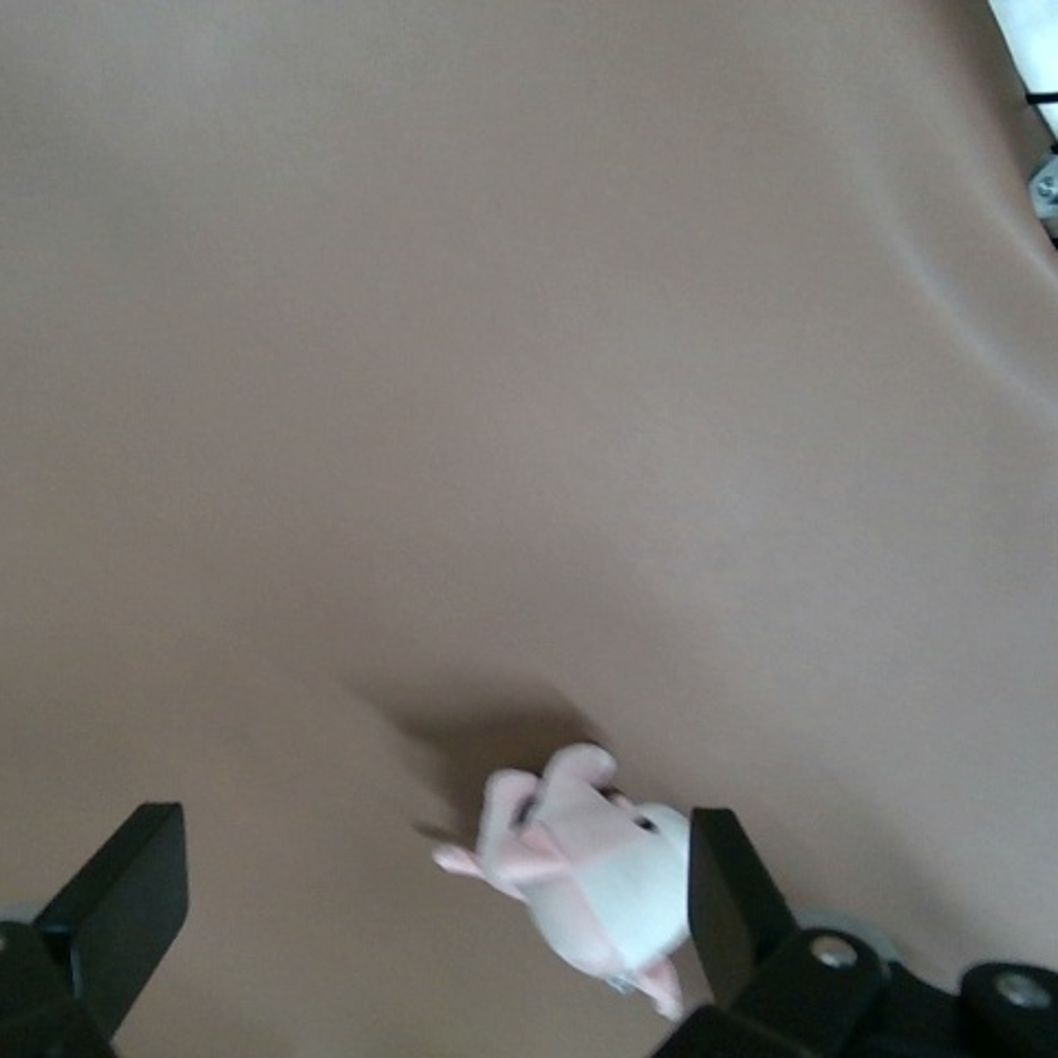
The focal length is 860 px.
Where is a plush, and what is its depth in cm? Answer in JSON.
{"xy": [596, 860], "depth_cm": 51.0}
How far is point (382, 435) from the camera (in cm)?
53.8
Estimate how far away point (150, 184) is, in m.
0.481
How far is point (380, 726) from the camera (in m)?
0.600
